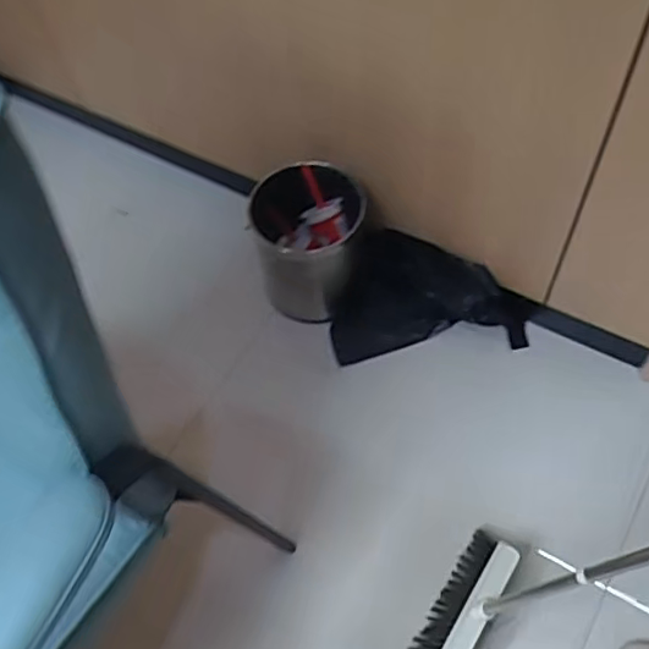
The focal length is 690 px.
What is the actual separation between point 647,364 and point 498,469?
0.37 m

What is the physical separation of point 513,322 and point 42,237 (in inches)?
45.47

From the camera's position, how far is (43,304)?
504mm

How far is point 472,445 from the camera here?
1.42m

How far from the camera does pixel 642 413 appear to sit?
55.01 inches

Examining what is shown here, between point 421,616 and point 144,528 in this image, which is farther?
point 421,616

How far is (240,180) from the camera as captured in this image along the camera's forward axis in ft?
5.88

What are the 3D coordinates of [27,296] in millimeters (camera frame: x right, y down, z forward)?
(-211, -20, 491)

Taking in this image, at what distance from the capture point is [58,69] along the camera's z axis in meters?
1.92

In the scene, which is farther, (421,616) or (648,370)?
(648,370)

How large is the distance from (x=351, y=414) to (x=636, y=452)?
1.893ft

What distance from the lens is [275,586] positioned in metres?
1.30

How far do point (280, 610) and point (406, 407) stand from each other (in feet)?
1.54

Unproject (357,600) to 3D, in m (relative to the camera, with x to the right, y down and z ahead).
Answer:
(0.062, 0.516, 1.290)

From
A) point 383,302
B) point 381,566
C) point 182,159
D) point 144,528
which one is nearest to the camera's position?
point 144,528

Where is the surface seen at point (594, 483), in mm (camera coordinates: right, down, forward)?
(540, 318, 1373)

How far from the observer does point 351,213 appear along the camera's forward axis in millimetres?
1470

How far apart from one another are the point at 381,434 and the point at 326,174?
1.826ft

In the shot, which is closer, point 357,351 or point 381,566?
point 381,566

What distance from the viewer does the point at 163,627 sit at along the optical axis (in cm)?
121.0

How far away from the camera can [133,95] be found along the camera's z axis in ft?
6.21

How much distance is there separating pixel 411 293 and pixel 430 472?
38.3cm

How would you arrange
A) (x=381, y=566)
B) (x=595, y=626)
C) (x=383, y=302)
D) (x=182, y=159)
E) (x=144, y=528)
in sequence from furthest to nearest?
(x=182, y=159)
(x=383, y=302)
(x=381, y=566)
(x=595, y=626)
(x=144, y=528)
